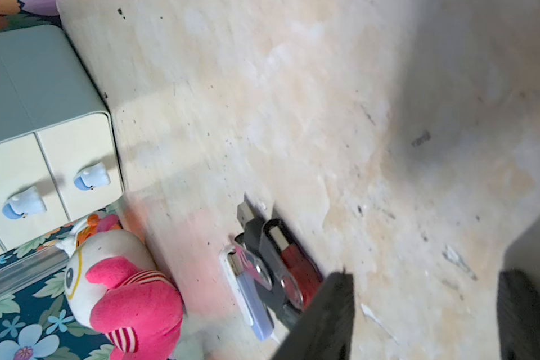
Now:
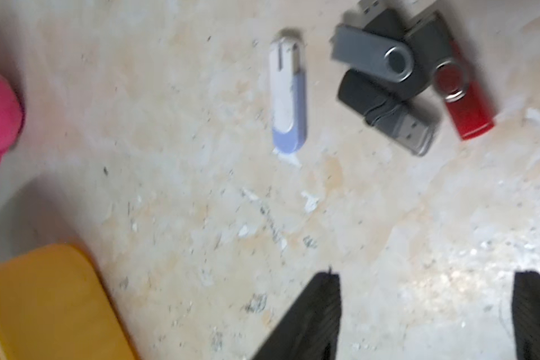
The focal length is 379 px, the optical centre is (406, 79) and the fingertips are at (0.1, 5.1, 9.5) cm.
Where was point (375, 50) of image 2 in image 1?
[251, 264]
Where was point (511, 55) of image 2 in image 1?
[329, 253]
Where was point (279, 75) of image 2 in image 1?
[231, 279]
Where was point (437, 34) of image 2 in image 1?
[272, 248]
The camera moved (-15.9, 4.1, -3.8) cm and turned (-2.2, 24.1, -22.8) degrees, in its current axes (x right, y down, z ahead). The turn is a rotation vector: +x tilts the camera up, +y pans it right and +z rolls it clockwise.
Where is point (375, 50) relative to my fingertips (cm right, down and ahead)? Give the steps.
Match in image 1: (251, 264)
Lens distortion: small
Without the rotation = (251, 264) rotated by (2.2, -24.1, 22.8) degrees = (-74, 174)
Disparity in x = -74 − 375 = -449 px
Pixels from centre = -74 − 406 = -480 px
Depth = (focal length × move right − pixels from centre × move ahead) ÷ disparity = (379 × (-15.9) − (-480) × (-3.8)) ÷ (-449) = (-6026.1 − 1824) ÷ (-449) = -7850.1 ÷ (-449) = 17.5 cm
Right of the camera ≈ -1.5 cm
Down from the camera ≈ -1.2 cm
Offset = (right, down, depth) − fingertips = (-1.5, -1.2, 17.5) − (0.1, 5.1, 9.5) = (-1.6, -6.3, 8.0) cm
Is that point where the fingertips would close? no
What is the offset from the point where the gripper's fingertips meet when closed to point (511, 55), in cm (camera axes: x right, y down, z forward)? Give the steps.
Match in image 1: (329, 253)
Lens distortion: small
Without the rotation = (329, 253) rotated by (2.2, -24.1, 22.8) degrees = (62, 187)
Disparity in x = 62 − 511 = -449 px
Pixels from centre = 62 − 406 = -344 px
Depth = (focal length × move right − pixels from centre × move ahead) ÷ disparity = (379 × (-15.9) − (-344) × (-3.8)) ÷ (-449) = (-6026.1 − 1307.2) ÷ (-449) = -7333.3 ÷ (-449) = 16.3 cm
Right of the camera = (x − centre x) × depth ÷ focal length = (511 − 406) × 16.3 ÷ 379 = 4.5 cm
Down from the camera = (y − centre y) × depth ÷ focal length = (55 − 79) × 16.3 ÷ 379 = -1.0 cm
Offset = (right, down, depth) − fingertips = (4.5, -1.0, 16.3) − (0.1, 5.1, 9.5) = (4.4, -6.1, 6.8) cm
Is that point where the fingertips would close? no
